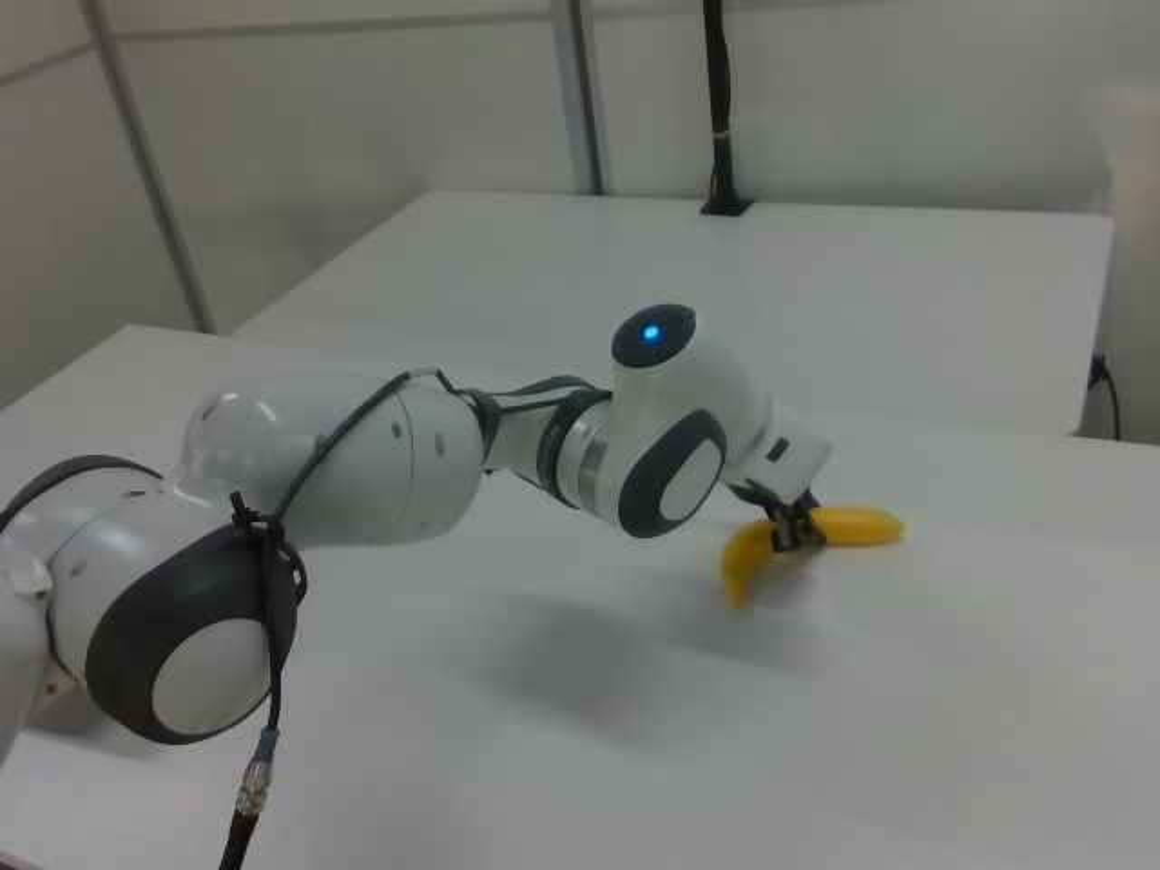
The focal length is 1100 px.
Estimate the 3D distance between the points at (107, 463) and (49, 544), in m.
0.077
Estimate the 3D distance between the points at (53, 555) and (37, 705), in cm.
8.2
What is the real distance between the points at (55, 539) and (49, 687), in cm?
8.0
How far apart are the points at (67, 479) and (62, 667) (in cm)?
11.0
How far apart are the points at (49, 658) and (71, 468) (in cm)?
12.1
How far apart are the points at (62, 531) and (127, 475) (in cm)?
5.7
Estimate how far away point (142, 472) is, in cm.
66.8
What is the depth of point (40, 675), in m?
0.586
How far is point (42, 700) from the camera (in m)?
0.596
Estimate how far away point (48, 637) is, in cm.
58.0
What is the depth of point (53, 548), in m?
0.594
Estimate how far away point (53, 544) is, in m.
0.596
